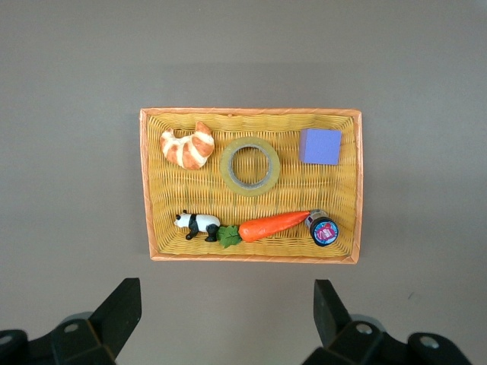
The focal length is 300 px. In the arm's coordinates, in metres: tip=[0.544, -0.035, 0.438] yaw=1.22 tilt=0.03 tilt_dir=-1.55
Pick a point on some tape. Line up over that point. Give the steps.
Tape: pixel (246, 189)
Where the gripper would land: (246, 195)
Offset right in the picture ≈ 0.002 m
Offset up in the picture ≈ 0.016 m
Picture right, in the arm's axes = (cos(yaw), sin(yaw)) = (cos(1.22), sin(1.22)) = (0.344, 0.939)
Picture up, in the arm's axes = (-sin(yaw), cos(yaw)) = (-0.939, 0.344)
Move = offset right · picture right + offset up · picture up = 0.002 · (0.344, 0.939) + 0.016 · (-0.939, 0.344) = (-0.014, 0.007) m
Target = tip + move = (0.544, -0.035) + (-0.014, 0.007) = (0.530, -0.028) m
Length of the move = √((-0.014)² + 0.007²) = 0.016 m
Lined up to begin with (within 0.02 m)? 0.016 < 0.02, so yes
